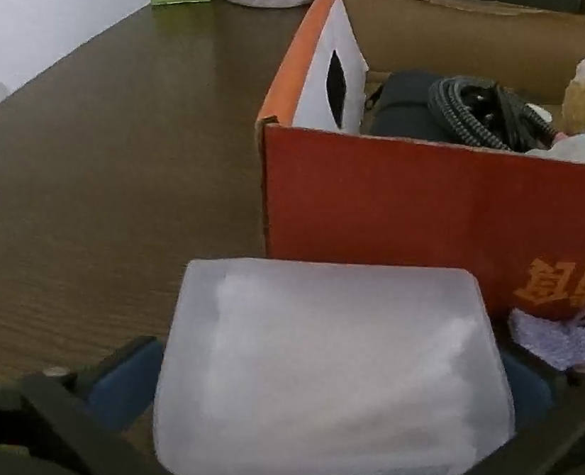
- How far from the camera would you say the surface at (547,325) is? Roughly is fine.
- Around 7 inches.
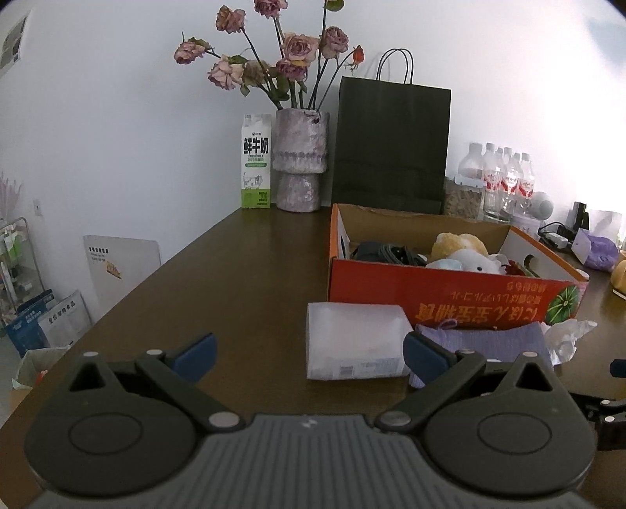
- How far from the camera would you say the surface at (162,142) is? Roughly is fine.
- Around 30 inches.
